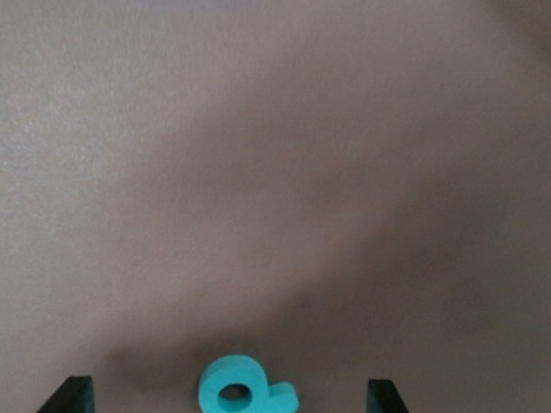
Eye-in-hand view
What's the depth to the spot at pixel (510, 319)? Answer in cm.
About 17.9 centimetres
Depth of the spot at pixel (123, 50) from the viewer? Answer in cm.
About 15.4 centimetres
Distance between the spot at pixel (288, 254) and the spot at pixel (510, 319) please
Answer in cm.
About 8.5 centimetres
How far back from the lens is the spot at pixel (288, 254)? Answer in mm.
About 168 millimetres
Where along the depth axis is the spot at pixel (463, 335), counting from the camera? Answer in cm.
About 17.8 centimetres
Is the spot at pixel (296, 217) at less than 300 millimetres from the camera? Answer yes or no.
Yes
